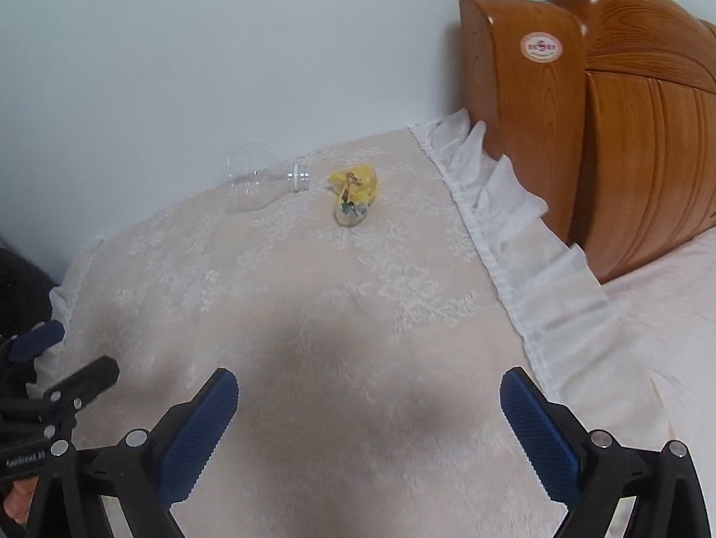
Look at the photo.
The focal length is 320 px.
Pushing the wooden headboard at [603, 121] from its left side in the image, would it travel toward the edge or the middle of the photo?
the edge

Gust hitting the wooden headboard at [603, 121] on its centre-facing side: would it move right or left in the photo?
right

